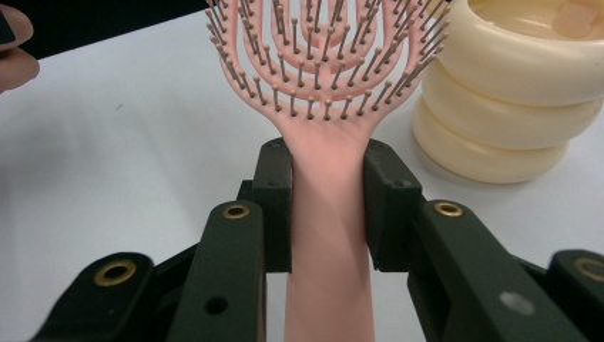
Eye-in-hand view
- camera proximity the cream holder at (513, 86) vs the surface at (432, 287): surface at (432, 287)
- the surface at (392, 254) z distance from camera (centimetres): 8
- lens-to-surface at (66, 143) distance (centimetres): 26
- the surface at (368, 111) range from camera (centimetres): 9
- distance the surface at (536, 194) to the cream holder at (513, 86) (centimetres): 9
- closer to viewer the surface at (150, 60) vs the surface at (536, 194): surface at (536, 194)
